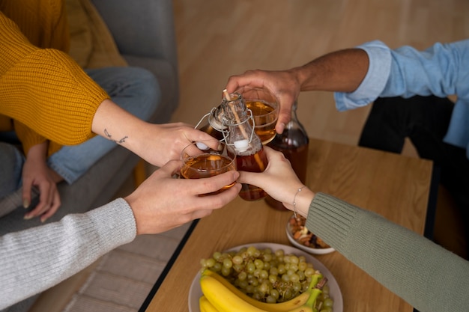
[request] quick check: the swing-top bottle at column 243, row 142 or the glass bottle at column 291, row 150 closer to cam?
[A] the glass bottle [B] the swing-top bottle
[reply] B
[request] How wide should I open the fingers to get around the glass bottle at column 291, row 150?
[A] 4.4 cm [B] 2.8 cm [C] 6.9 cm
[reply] C
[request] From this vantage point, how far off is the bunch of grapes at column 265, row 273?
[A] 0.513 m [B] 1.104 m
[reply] B
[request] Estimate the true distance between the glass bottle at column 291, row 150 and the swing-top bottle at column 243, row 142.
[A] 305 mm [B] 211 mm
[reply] B
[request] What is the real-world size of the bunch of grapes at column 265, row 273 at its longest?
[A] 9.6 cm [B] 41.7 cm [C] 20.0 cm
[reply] C
